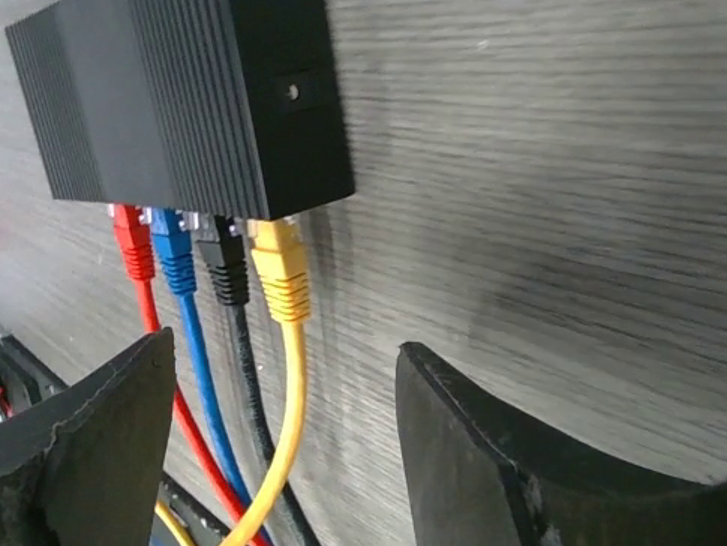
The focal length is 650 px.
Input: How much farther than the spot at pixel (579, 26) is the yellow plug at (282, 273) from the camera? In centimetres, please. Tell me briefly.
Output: Something like 5.5 cm.
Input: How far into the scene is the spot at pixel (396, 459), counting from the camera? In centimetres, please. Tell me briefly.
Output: The camera is 19.3 cm from the spot at pixel (396, 459).
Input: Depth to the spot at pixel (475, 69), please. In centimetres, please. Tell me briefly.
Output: It's 13.2 cm away.
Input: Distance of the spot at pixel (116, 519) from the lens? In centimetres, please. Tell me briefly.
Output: About 9.8 cm.
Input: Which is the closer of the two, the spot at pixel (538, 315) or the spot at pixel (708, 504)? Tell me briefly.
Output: The spot at pixel (708, 504) is the nearer one.
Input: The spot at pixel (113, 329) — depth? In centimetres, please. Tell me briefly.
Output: 32.2 cm from the camera.
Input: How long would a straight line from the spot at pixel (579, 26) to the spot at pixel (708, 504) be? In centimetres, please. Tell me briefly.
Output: The distance is about 9.3 cm.
